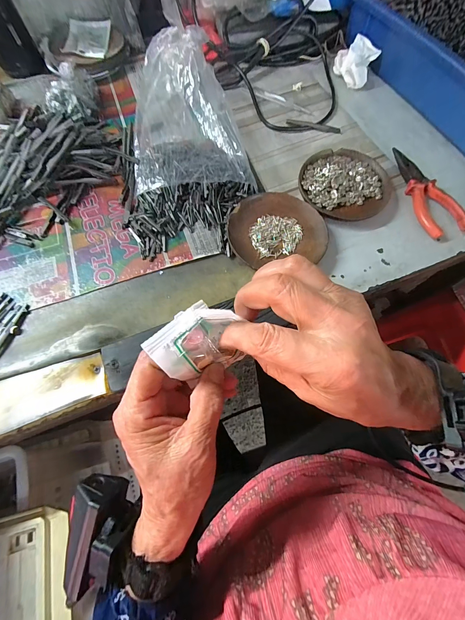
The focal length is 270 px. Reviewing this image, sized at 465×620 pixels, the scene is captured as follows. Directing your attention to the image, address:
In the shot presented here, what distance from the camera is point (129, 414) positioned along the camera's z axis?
168mm

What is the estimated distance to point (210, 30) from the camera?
48.6 centimetres

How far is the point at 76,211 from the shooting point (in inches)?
13.74

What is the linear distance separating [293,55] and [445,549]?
25.72 inches

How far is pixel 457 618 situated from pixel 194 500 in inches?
6.12

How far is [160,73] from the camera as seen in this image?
388 mm

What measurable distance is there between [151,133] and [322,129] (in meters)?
0.251

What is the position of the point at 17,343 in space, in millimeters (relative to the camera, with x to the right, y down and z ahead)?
(-221, 34, 282)

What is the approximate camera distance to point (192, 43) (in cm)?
35.2

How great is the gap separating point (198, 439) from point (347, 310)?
116 mm

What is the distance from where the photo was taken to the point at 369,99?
17.35 inches

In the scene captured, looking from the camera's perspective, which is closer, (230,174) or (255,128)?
(230,174)

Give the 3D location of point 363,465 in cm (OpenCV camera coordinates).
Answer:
(14.9, 17.7, 31.3)

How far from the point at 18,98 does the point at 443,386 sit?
64.6cm

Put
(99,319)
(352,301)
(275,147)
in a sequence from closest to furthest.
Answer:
(352,301), (99,319), (275,147)

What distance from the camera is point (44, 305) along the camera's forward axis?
0.301 m

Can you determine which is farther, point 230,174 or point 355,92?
point 355,92

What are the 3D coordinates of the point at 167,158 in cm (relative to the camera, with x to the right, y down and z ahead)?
(-8.2, -19.2, 34.9)

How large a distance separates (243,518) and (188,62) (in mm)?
544

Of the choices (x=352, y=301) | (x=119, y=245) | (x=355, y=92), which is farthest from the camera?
(x=355, y=92)

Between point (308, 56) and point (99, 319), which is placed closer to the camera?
point (99, 319)

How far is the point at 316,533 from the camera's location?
237 millimetres

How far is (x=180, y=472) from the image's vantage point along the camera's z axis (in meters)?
0.165
